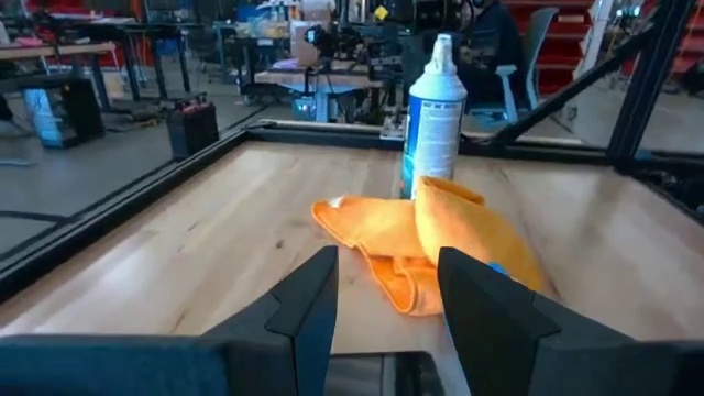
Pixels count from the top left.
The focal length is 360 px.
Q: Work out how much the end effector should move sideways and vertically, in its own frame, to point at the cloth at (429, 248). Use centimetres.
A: 6.1 cm to the right, 10.3 cm down.
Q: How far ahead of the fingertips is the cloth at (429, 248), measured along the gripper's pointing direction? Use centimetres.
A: About 20.8 cm.
